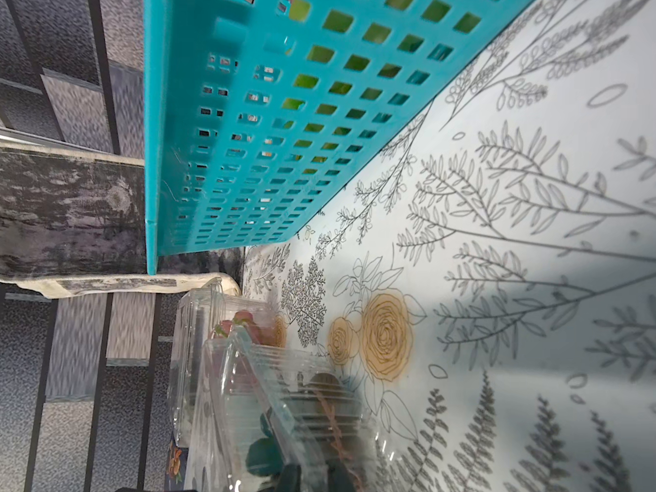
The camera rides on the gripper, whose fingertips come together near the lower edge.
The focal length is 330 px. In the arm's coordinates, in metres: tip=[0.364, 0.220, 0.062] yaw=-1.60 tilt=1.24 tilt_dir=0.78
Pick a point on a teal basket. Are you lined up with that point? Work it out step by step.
Teal basket: pixel (284, 84)
Spot straight below the gripper: (452, 465)
Gap right in the picture ≈ 0.009 m (measured in the arm's xy plane; from this camera angle, the point appears left of the landing spot)
Gap up in the picture ≈ 0.115 m
Picture right, in the arm's axes = (cos(yaw), sin(yaw)) = (cos(-1.60), sin(-1.60)) = (-0.029, -1.000)
Picture up, in the arm's axes = (-sin(yaw), cos(yaw)) = (1.000, -0.029)
Move = gap right · picture right + gap up · picture up = 0.009 · (-0.029, -1.000) + 0.115 · (1.000, -0.029) = (0.115, -0.012) m
New position = tip + move = (0.364, 0.220) + (0.115, -0.012) = (0.479, 0.208) m
Distance to move = √(0.115² + (-0.012)²) = 0.116 m
Lined up (within 0.02 m)? 0.116 ≥ 0.02, so no
